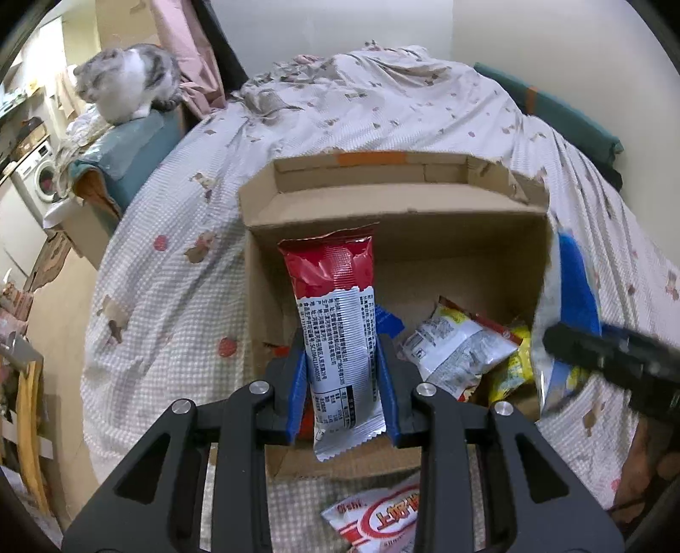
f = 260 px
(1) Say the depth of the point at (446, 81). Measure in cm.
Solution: about 81 cm
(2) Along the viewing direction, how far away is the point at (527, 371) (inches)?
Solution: about 7 in
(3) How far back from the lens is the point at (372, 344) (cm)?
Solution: about 11 cm
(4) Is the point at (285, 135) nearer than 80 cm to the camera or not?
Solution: yes
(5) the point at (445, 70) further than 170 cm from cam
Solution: no
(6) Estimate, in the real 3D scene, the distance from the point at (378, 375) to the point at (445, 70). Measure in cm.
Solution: about 122 cm
